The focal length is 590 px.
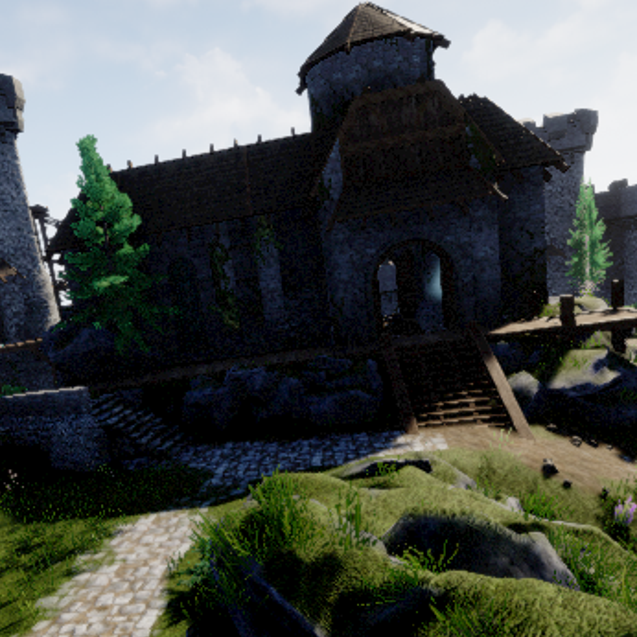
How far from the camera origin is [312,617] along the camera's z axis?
6254 mm

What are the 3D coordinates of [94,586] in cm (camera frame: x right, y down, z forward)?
(-393, 473, 936)

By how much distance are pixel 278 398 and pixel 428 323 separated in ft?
47.3

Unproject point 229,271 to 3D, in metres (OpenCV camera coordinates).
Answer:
(-4.13, -2.03, 26.93)

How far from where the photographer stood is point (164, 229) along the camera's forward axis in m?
26.3

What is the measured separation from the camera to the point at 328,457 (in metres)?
16.6

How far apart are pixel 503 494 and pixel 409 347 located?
8.77 metres

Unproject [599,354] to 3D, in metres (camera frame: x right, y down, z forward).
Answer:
(8.70, 1.35, 20.74)

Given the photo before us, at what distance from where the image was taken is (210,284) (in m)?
27.1

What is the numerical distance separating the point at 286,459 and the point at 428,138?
13.6 m

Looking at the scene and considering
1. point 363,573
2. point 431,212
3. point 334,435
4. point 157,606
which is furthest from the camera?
point 431,212

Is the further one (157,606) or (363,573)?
(157,606)

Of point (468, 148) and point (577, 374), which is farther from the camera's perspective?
point (468, 148)

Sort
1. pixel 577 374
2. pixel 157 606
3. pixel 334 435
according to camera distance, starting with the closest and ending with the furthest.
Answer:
pixel 157 606 < pixel 334 435 < pixel 577 374

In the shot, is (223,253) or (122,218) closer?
(122,218)

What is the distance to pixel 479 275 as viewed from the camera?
80.4 ft

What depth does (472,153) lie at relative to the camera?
24193 mm

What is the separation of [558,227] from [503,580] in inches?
2290

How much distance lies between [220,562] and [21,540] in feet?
25.0

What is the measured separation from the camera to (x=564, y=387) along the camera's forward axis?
64.7 ft

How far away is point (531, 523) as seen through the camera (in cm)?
1048

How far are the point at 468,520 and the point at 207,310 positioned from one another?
791 inches

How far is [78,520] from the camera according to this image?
1346cm
